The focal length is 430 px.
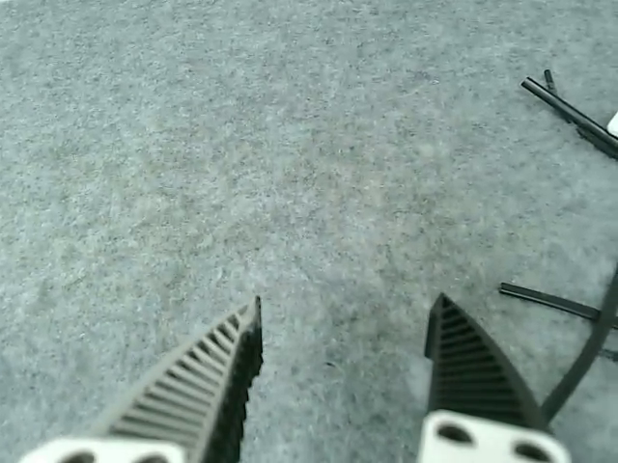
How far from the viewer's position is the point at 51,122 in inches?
11.36

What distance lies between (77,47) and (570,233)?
348 millimetres

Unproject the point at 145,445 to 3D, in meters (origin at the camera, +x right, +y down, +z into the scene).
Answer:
(-0.027, 0.036, 0.073)

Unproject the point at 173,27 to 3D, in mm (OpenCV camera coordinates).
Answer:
(-98, -150, 320)

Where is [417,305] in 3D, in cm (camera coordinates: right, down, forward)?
(4.9, 3.3, 19.5)

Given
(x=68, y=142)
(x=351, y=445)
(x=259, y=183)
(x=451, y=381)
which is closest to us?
(x=451, y=381)

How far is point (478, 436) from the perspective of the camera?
76 millimetres

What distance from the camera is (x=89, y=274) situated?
0.226 metres

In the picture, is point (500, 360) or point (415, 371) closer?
point (500, 360)

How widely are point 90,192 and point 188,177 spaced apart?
5.9 cm

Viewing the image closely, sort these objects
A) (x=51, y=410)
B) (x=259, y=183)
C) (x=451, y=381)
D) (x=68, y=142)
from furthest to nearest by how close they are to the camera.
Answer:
1. (x=68, y=142)
2. (x=259, y=183)
3. (x=51, y=410)
4. (x=451, y=381)

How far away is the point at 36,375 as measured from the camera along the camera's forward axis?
0.204 m

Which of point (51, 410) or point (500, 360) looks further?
point (51, 410)

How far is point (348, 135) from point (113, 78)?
173mm

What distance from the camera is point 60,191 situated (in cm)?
25.7

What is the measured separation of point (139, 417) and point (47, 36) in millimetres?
364

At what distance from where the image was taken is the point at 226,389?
0.089m

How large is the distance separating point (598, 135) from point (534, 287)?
92 millimetres

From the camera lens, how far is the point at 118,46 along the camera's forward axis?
1.047 ft

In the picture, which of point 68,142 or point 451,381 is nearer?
point 451,381

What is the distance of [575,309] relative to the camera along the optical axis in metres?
0.184

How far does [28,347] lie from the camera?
0.693ft

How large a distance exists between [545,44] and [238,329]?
260mm
